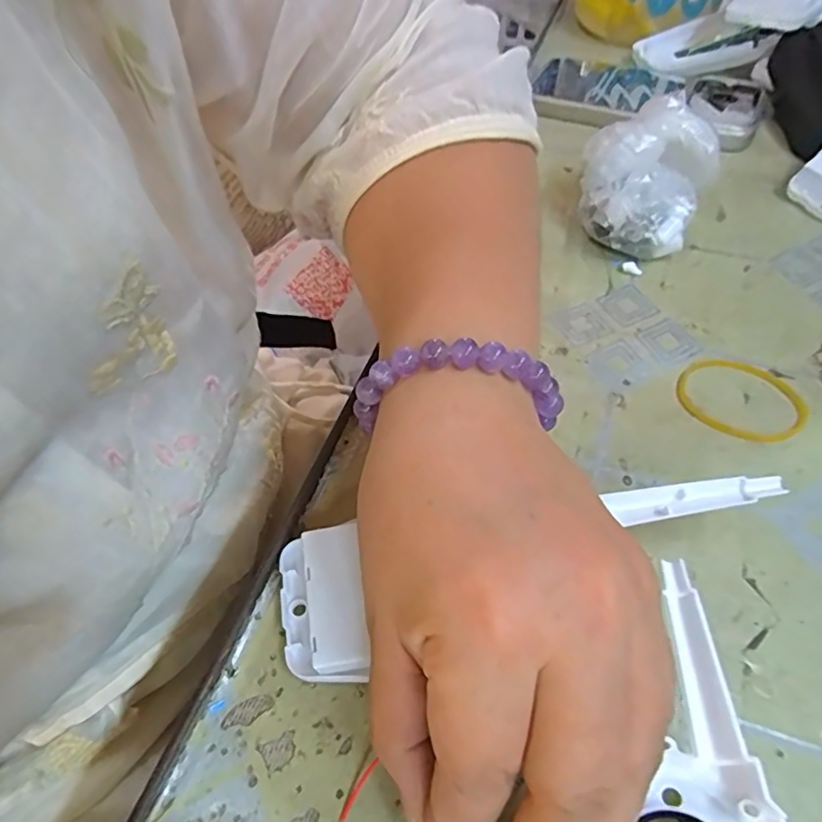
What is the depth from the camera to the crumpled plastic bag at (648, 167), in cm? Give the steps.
Opposite edges: (652, 97), (652, 260)
Actual span parallel to the image plane ≈ 8.4 cm
Span in the image = 260 - 97 = 163 px
Focal length ≈ 570 px
Distance from the camera = focal length × actual span / span in the image = 570 × 8.4 / 163 = 29.4 cm
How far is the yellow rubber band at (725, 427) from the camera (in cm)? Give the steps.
Opposite edges: (676, 379), (807, 422)
Actual span parallel to the image plane ≈ 5.9 cm
Span in the image = √((807 - 676)² + (422 - 379)²) = 138 px
Distance from the camera = focal length × actual span / span in the image = 570 × 5.9 / 138 = 24.4 cm
